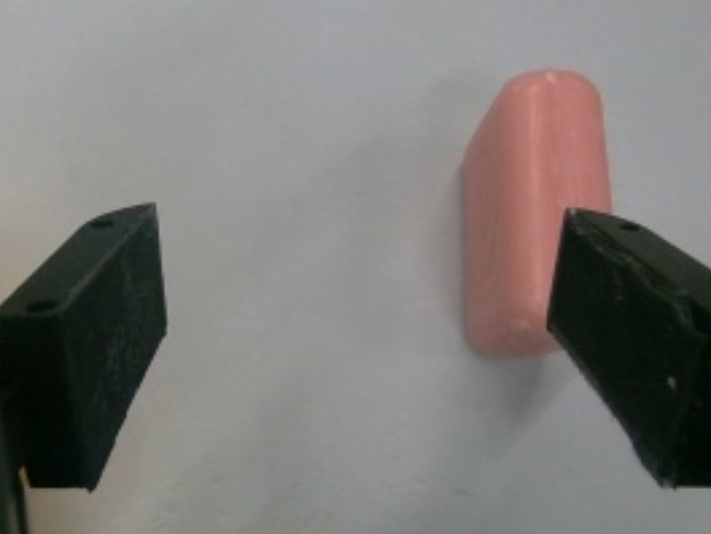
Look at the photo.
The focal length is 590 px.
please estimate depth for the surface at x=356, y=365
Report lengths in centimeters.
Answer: Approximately 19.5 cm
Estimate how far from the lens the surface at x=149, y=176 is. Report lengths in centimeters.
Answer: Approximately 20.8 cm
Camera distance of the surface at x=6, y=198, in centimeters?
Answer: Approximately 20.1 cm
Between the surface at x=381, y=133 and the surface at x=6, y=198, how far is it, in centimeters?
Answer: Approximately 13.8 cm
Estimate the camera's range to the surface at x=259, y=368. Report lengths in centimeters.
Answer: Approximately 19.2 cm
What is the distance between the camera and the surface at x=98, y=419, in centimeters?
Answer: Approximately 8.0 cm
